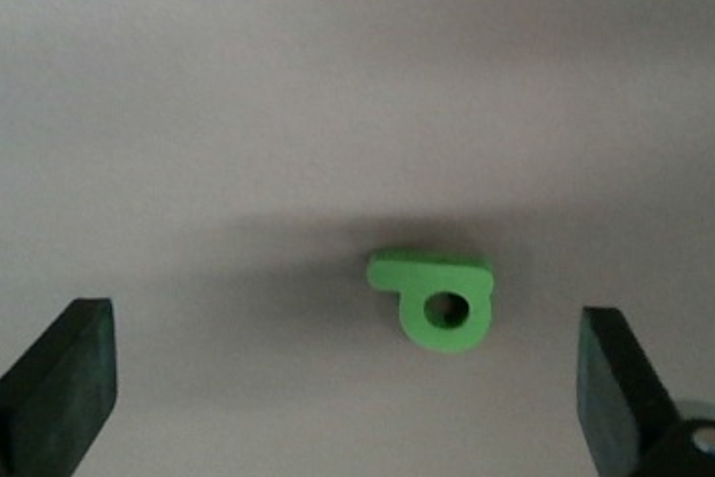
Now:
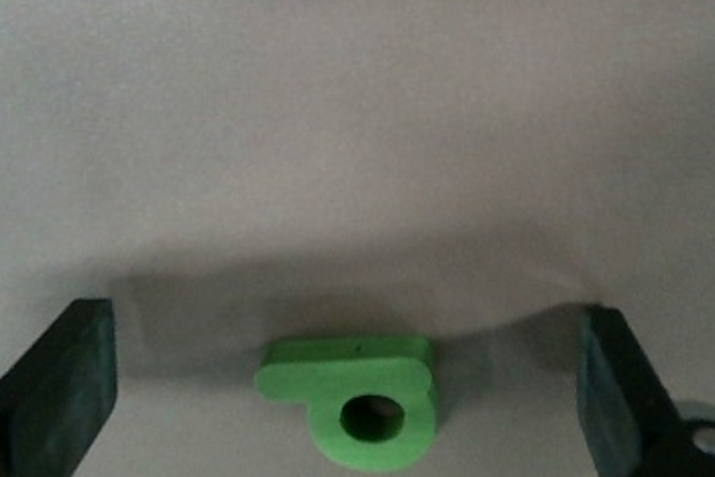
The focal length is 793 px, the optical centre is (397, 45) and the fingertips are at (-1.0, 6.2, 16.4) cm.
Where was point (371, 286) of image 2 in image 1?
[458, 220]
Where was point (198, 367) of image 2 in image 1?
[323, 262]
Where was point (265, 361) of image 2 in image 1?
[376, 258]
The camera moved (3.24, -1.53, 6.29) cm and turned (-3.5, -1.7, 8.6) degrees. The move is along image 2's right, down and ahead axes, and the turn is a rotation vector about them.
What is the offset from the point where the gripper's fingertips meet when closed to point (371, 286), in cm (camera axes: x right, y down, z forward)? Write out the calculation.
Same point in image 1: (458, 220)
Lens distortion: small
Corrected for the turn = (458, 220) rotated by (3.5, 1.7, -8.6) degrees = (503, 158)
Shift in x = 503 − 371 = 132 px
Pixels from centre = 503 − 397 = 106 px
Depth = (focal length × move right − pixels from centre × move ahead) / shift = (793 × 3.24 − 106 × 6.29) / 132 = (2569.32 − 666.74) / 132 = 1902.58 / 132 = 14.4 cm
Right of the camera = (x − centre x) × depth / focal length = (371 − 397) × 14.4 / 793 = -0.5 cm
Down from the camera = (y − centre y) × depth / focal length = (286 − 45) × 14.4 / 793 = 4.4 cm
From the fingertips = (right, down, depth) − fingertips = (-0.5, 4.4, 14.4) − (-1.0, 6.2, 16.4) = (0.5, -1.8, -2.0) cm
Between the fingers? no
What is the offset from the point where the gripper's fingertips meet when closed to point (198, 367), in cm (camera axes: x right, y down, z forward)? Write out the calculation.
Same point in image 1: (323, 262)
Lens distortion: small
Corrected for the turn = (323, 262) rotated by (3.5, 1.7, -8.6) degrees = (377, 217)
Shift in x = 377 − 198 = 179 px
Pixels from centre = 377 − 397 = -20 px
Depth = (focal length × move right − pixels from centre × move ahead) / shift = (793 × 3.24 − (-20) × 6.29) / 179 = (2569.32 − (-125.8)) / 179 = 2695.12 / 179 = 15.1 cm
Right of the camera = (x − centre x) × depth / focal length = (198 − 397) × 15.1 / 793 = -3.8 cm
Down from the camera = (y − centre y) × depth / focal length = (367 − 45) × 15.1 / 793 = 6.1 cm
From the fingertips = (right, down, depth) − fingertips = (-3.8, 6.1, 15.1) − (-1.0, 6.2, 16.4) = (-2.8, -0.1, -1.3) cm
Between the fingers? maybe
